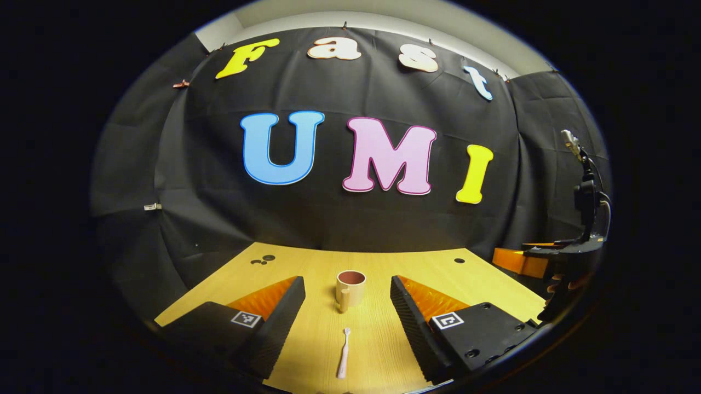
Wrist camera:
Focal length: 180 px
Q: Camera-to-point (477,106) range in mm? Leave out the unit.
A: 526
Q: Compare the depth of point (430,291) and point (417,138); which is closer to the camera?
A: point (430,291)
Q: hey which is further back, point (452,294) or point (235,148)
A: point (235,148)
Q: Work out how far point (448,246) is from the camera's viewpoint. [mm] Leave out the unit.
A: 736
